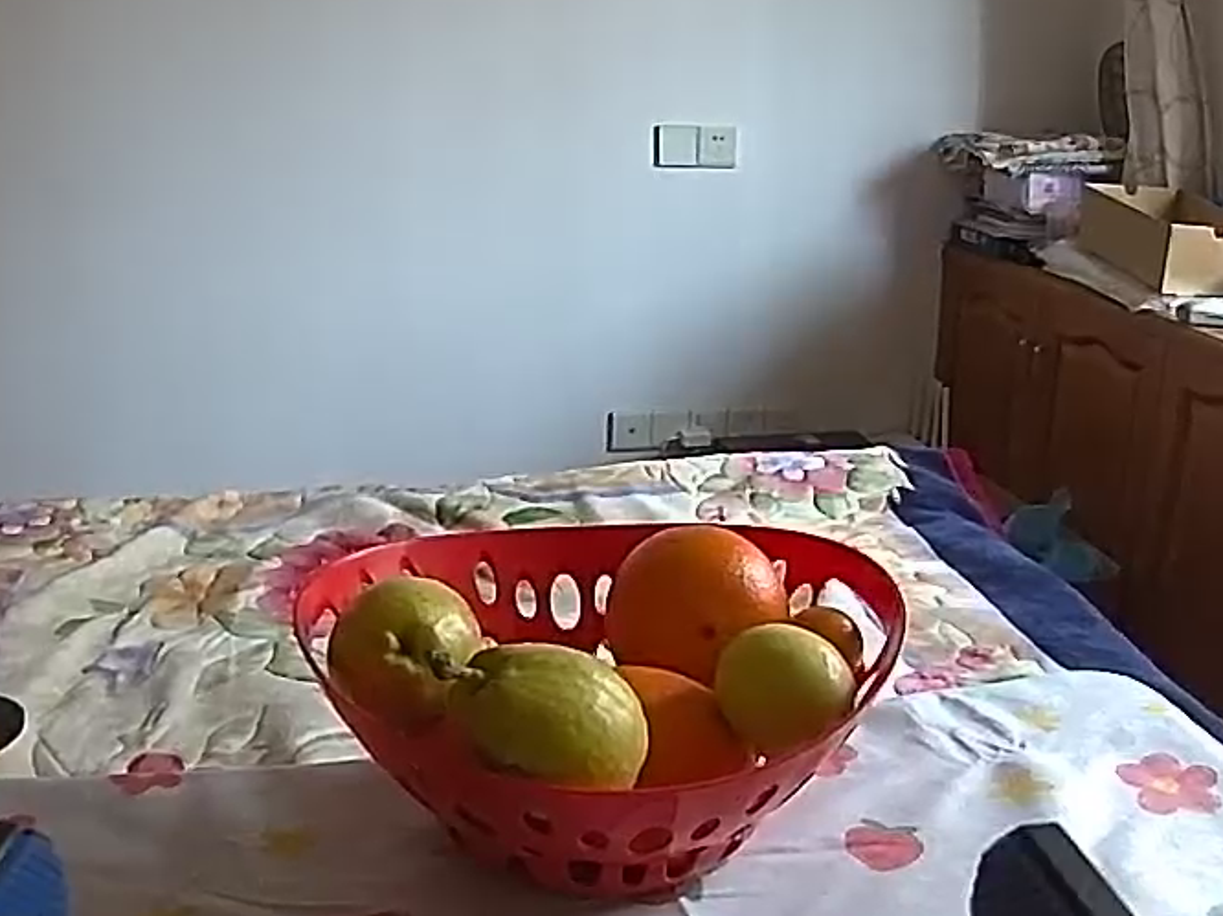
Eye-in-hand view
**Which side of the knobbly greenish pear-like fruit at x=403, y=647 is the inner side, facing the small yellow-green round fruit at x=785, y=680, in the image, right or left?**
Right.

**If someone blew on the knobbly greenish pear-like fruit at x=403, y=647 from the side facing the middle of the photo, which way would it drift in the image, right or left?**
Left.

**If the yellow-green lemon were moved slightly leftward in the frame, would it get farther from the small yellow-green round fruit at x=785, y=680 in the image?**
Yes.

